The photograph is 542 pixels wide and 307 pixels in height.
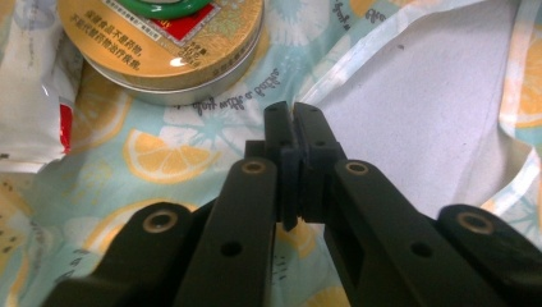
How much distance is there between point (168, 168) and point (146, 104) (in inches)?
1.11

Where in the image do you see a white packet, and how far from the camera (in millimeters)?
[30, 96], 91 millimeters

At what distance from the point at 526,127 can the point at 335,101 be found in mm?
84

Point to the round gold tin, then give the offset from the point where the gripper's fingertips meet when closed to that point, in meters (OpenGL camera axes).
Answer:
(166, 39), offset (-0.039, 0.033, 0.016)

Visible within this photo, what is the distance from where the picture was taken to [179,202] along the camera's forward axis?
10.2 centimetres

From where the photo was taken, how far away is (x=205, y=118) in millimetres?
111

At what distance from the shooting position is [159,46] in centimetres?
9.1

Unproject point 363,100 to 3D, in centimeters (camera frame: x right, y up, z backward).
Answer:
(3.9, 2.2, -11.6)

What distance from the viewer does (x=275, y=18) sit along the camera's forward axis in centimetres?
12.4

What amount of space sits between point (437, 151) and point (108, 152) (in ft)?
0.430

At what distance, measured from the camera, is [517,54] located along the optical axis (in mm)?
127

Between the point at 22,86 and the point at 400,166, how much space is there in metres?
0.138

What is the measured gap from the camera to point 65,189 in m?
0.100

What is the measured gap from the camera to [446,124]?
11.7 cm

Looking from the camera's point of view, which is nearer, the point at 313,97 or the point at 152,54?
the point at 152,54

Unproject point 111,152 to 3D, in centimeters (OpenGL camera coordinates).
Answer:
(-6.0, 0.0, -10.5)

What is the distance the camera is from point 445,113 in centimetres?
11.9
